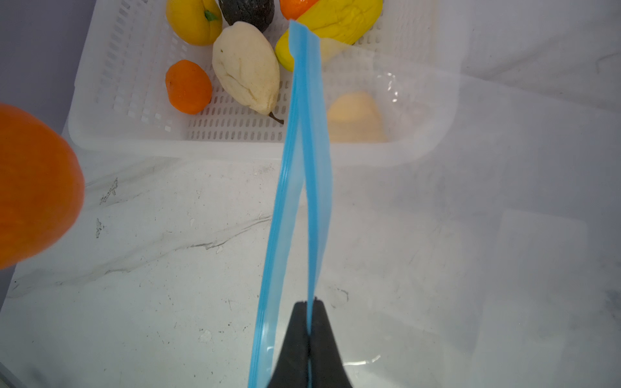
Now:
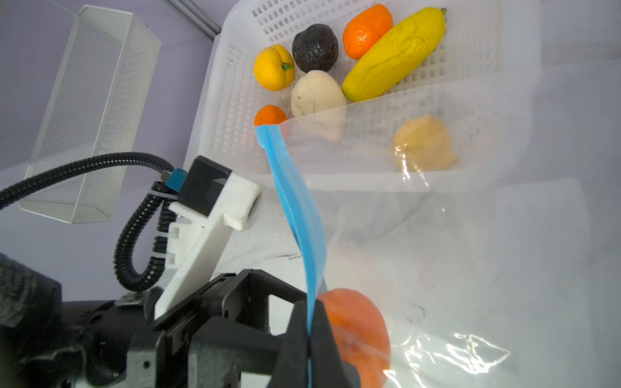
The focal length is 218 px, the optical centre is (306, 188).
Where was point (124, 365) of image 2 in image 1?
moved
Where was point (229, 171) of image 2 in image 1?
moved
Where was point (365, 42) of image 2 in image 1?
[303, 2]
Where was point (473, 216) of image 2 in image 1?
[397, 198]
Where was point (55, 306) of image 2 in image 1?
moved
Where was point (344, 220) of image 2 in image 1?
[273, 203]
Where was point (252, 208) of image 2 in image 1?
moved
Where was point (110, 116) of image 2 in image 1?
out of view
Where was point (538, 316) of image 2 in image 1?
[443, 290]
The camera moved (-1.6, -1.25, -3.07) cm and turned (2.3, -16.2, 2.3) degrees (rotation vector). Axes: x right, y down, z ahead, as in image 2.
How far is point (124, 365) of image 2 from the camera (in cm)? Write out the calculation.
Match in image 1: it moved, so can't triangulate
Depth: about 11.5 cm
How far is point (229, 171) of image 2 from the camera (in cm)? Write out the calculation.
Match in image 1: it moved, so can't triangulate
Depth: about 13.2 cm
